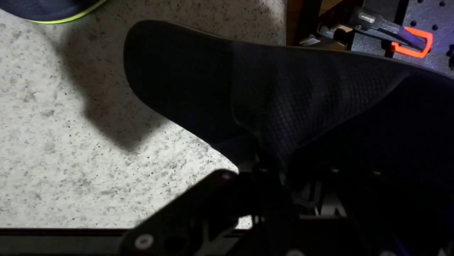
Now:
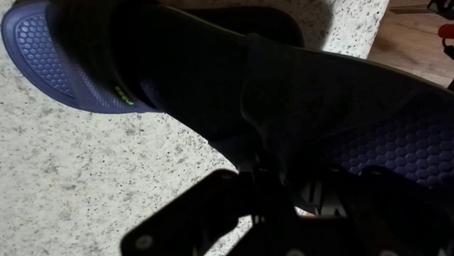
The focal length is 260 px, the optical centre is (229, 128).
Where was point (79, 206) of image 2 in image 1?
[61, 132]
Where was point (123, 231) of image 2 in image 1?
[108, 153]
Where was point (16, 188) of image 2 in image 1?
[1, 126]
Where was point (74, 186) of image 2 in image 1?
[53, 111]
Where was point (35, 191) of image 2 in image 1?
[18, 125]
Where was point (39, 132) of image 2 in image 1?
[13, 58]
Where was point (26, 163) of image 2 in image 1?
[6, 95]
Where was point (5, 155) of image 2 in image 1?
out of view
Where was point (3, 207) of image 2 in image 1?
out of view
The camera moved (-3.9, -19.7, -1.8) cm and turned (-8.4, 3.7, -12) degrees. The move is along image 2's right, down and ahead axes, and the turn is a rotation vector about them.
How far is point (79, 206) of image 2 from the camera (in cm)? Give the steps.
Match in image 1: (61, 132)
Lens distortion: small
With the camera's turn undone = (61, 132) rotated by (8.4, -3.7, 12) degrees = (40, 54)
Shift in y = 54 − 206 = -152 px
Pixels from centre = 54 − 128 = -74 px
Depth = (focal length × move down − pixels from centre × move ahead) ÷ shift = (260 × (-19.7) − (-74) × (-1.8)) ÷ (-152) = (-5122 − 133.2) ÷ (-152) = -5255.2 ÷ (-152) = 34.6 cm
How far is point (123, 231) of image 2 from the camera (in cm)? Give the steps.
Match in image 1: (108, 153)
Lens distortion: small
With the camera's turn undone = (108, 153) rotated by (8.4, -3.7, 12) degrees = (88, 87)
Shift in y = 87 − 231 = -144 px
Pixels from centre = 87 − 128 = -41 px
Depth = (focal length × move down − pixels from centre × move ahead) ÷ shift = (260 × (-19.7) − (-41) × (-1.8)) ÷ (-144) = (-5122 − 73.8) ÷ (-144) = -5195.8 ÷ (-144) = 36.1 cm
